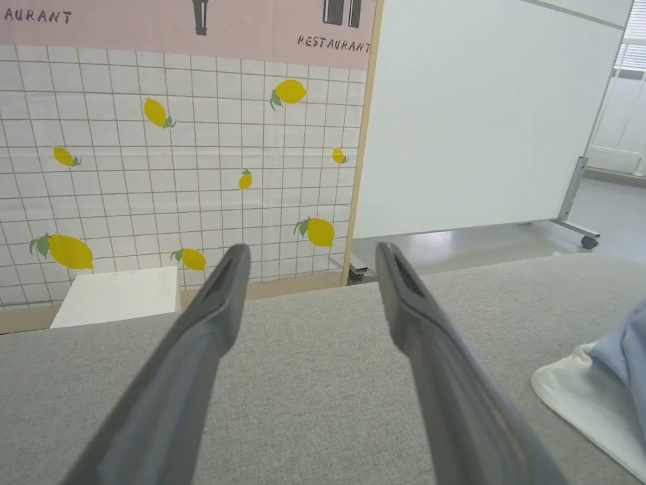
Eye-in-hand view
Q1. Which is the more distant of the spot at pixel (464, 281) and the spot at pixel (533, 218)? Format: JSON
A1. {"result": "spot at pixel (533, 218)"}

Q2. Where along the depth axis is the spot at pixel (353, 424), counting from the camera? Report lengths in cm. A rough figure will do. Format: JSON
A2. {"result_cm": 23}

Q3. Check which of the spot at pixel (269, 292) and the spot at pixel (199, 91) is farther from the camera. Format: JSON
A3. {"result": "spot at pixel (269, 292)"}

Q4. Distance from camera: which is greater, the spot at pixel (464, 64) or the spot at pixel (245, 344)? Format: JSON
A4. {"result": "spot at pixel (464, 64)"}

